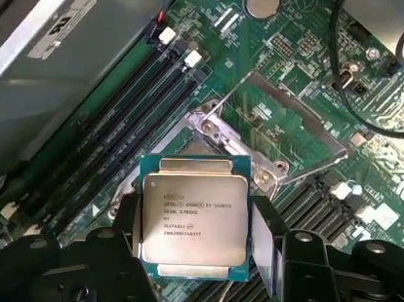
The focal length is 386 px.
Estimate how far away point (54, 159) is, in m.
0.26
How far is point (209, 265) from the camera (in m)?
0.14
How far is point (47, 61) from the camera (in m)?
0.15
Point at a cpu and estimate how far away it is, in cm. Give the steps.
Pixel: (194, 215)
Opposite edges: (194, 157), (194, 277)
Apparent span = 277 - 157 = 120 px
True span ≈ 4.4 cm
Depth = focal length × true span / apparent span = 386 × 4.4 / 120 = 14.2 cm
